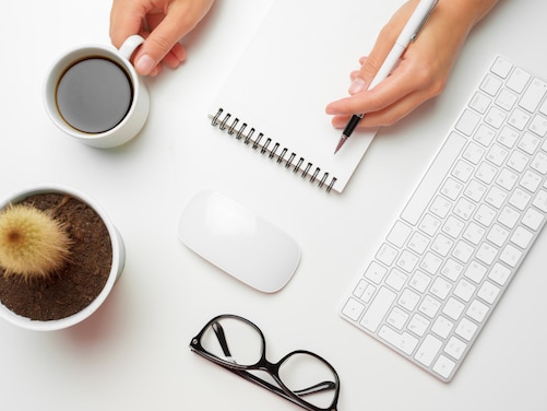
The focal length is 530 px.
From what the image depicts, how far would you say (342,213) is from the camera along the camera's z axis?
0.69 metres

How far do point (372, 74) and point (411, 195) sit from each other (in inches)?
6.3

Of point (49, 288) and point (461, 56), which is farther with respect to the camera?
point (461, 56)

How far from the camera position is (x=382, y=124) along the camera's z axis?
662mm

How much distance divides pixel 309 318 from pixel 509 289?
261mm

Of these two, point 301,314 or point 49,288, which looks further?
point 301,314

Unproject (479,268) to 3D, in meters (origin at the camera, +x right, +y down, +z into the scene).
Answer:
(0.26, 0.08, 0.67)

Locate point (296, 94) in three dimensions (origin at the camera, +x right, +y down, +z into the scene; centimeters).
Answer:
(3, -14, 68)

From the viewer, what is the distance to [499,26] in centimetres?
71

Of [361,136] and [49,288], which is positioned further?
[361,136]

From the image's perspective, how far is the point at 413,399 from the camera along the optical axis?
67 cm

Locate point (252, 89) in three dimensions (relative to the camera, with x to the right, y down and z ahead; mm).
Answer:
(-27, -150, 680)

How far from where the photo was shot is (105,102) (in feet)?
2.07

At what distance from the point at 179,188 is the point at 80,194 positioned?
0.54ft

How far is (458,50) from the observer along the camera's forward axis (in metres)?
0.67

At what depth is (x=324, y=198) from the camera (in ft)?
2.26

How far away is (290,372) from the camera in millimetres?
678

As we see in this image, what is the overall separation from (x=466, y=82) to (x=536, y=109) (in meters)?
0.09

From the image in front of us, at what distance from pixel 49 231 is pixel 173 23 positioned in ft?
1.00

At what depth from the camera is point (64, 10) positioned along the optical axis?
703 millimetres

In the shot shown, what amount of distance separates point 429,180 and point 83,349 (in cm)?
49
